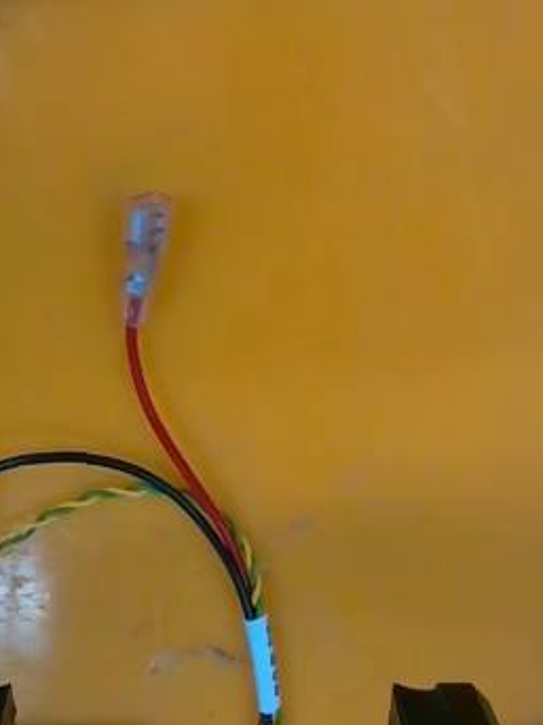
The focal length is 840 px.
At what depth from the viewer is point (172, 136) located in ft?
0.44

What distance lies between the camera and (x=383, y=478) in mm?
159

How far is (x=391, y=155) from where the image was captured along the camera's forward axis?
5.34 inches

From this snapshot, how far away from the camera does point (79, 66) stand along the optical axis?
0.13 m

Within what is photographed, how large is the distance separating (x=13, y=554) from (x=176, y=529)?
3.3 centimetres

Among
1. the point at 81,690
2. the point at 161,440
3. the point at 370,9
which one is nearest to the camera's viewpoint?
the point at 370,9

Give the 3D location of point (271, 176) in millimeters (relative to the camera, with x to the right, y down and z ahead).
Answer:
(0, -31, 137)

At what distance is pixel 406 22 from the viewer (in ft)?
0.42

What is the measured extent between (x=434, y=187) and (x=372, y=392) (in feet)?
0.12

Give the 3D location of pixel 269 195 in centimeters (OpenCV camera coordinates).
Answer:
(0.0, -2.8, 13.8)

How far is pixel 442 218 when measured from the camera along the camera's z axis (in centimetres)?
14.0

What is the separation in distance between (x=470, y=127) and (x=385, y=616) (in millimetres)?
95

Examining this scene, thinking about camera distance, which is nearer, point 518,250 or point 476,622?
point 518,250

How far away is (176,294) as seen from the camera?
0.475 feet

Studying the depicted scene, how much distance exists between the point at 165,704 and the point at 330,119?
12.4 centimetres

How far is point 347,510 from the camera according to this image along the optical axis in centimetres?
16.1

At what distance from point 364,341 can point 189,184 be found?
0.134 feet

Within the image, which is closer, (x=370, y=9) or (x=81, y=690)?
(x=370, y=9)

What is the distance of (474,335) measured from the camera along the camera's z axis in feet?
0.48

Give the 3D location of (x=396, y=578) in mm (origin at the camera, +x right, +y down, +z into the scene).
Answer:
(24, 41, 167)

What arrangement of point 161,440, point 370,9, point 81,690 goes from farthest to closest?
point 81,690 → point 161,440 → point 370,9

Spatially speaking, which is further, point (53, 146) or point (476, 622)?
point (476, 622)

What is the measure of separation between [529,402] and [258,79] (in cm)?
7.4
